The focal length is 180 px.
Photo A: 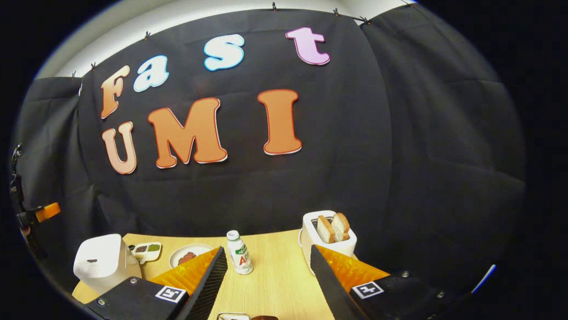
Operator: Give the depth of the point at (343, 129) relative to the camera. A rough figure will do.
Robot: 73 centimetres.
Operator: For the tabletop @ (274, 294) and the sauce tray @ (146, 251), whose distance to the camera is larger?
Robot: The sauce tray.
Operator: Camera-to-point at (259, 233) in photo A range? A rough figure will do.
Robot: 79 centimetres.
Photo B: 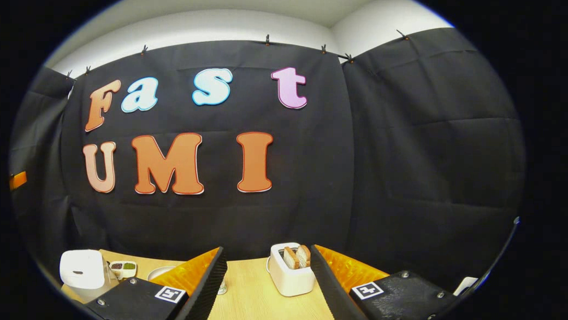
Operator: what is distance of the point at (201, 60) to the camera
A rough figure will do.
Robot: 70 centimetres.
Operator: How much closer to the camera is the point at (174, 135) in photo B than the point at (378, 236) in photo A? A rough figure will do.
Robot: 13 centimetres.
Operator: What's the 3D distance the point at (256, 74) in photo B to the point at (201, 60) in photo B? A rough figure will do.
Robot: 31 centimetres.
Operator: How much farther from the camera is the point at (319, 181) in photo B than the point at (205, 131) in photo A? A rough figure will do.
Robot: 20 centimetres.
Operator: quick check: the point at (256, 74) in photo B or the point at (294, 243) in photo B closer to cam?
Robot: The point at (294, 243) in photo B.
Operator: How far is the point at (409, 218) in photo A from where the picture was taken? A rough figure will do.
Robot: 62 centimetres.
